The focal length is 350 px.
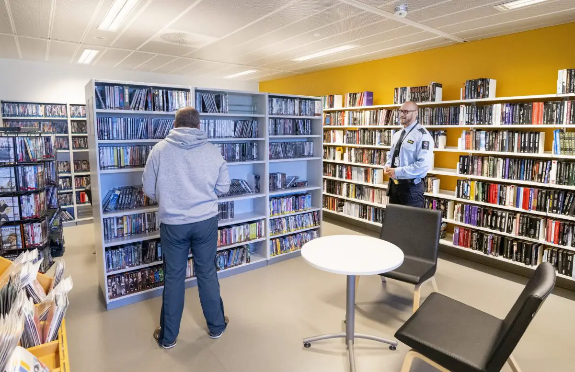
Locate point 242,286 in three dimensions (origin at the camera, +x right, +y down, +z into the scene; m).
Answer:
(-0.48, 1.06, 3.70)

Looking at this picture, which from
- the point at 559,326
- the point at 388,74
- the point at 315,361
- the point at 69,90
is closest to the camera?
the point at 315,361

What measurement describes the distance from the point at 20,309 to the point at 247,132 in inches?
123

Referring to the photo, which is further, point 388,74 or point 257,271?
point 388,74

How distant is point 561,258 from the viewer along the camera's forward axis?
3.62 m

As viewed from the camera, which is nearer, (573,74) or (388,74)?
(573,74)

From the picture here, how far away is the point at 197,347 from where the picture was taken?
8.59 ft

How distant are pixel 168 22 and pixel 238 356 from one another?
3445 mm

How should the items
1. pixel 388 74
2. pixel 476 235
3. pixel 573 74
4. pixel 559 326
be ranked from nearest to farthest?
pixel 559 326
pixel 573 74
pixel 476 235
pixel 388 74

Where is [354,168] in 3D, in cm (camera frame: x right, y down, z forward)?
(114, -30, 595)

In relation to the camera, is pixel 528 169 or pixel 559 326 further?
pixel 528 169

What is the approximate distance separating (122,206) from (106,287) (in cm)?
75

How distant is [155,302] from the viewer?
3.34 metres

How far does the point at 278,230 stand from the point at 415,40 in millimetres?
3018

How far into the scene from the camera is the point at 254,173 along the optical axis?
13.9 feet

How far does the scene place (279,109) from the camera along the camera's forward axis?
420 cm

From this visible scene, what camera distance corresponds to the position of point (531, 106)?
3.80m

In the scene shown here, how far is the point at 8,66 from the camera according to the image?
6.12 m

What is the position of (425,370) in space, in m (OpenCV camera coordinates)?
(0.92, 1.23, 2.34)

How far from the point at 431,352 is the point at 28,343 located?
1733 millimetres

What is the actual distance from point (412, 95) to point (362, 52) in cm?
103

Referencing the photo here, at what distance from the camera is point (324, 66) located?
21.7 feet

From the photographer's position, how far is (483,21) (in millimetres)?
3691
